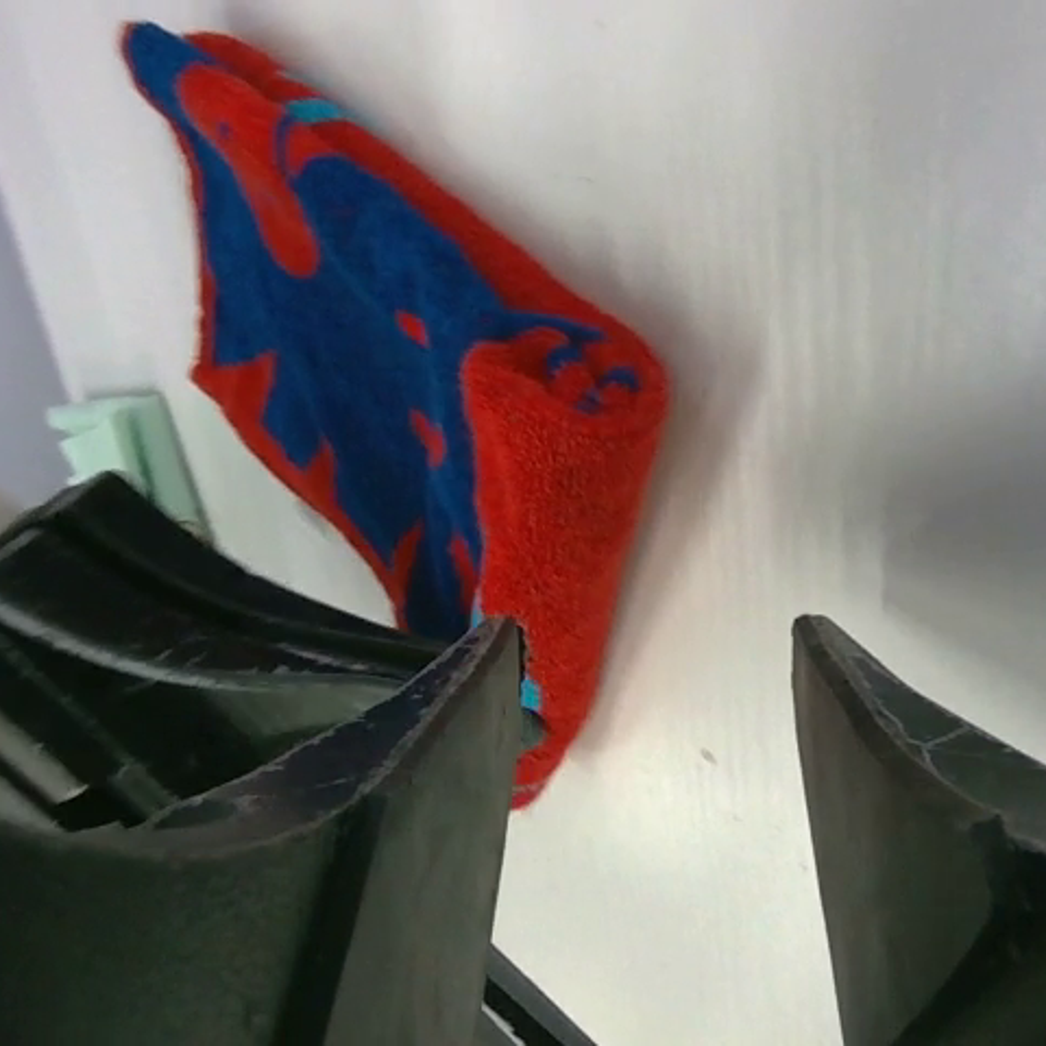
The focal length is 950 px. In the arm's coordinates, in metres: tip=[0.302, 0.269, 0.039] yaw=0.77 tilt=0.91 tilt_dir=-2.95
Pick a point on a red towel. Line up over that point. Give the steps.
Red towel: pixel (378, 371)
Spot straight below the gripper: (786, 566)
Gap right in the picture: about -0.126 m
Gap up in the picture: about 0.012 m
Picture right, in the arm's axes = (cos(yaw), sin(yaw)) = (cos(0.77), sin(0.77)) = (0.718, 0.696)
Picture up, in the arm's axes = (-sin(yaw), cos(yaw)) = (-0.696, 0.718)
Move = gap right * picture right + gap up * picture up = -0.126 * (0.718, 0.696) + 0.012 * (-0.696, 0.718) = (-0.099, -0.079) m
Goal = tip + move = (0.302, 0.269) + (-0.099, -0.079) = (0.203, 0.190) m
Distance to move = sqrt((-0.099)^2 + (-0.079)^2) = 0.127 m
Already lined up (within 0.02 m)? 0.127 >= 0.02, so no
